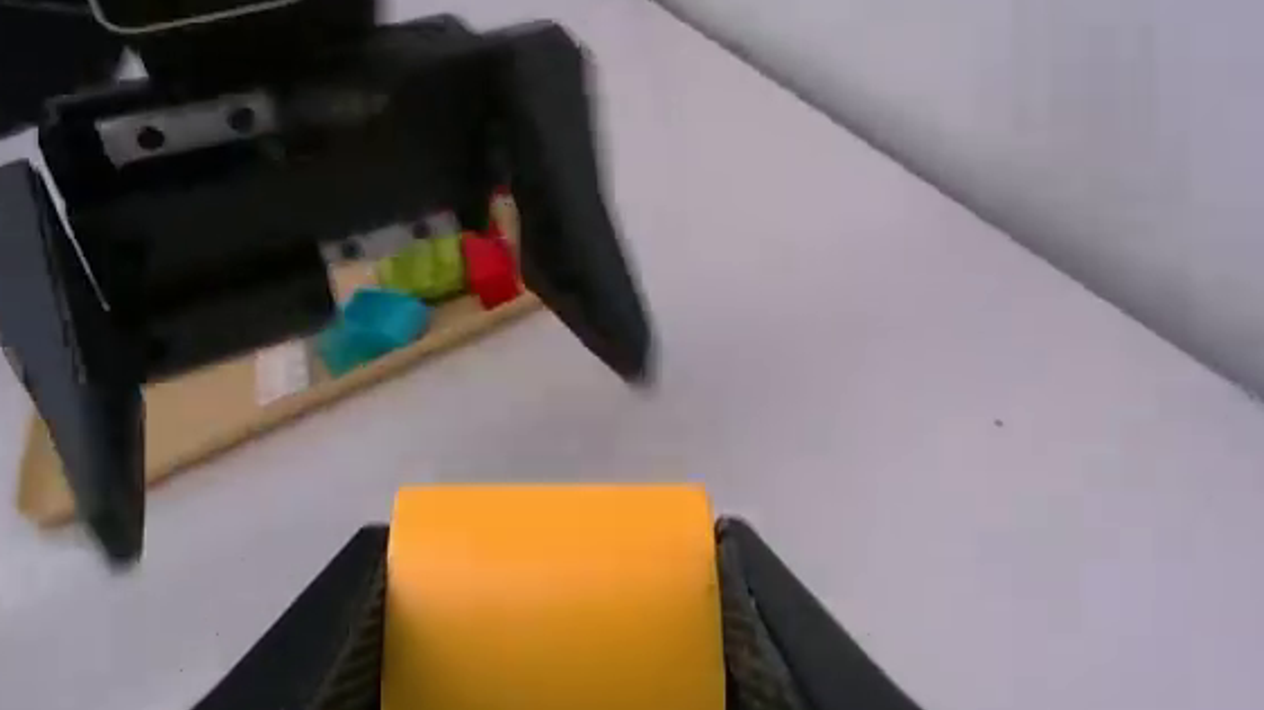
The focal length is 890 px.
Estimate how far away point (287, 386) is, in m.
0.53
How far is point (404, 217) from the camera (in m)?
0.22
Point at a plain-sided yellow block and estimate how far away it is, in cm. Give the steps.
Position in the image: (550, 634)
Edge pixels: (386, 633), (719, 633)
Apparent span = 719 - 386 = 333 px
Actual span ~ 3.1 cm
Depth = focal length * actual span / apparent span = 890 * 3.1 / 333 = 8.3 cm
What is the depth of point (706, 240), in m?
0.55
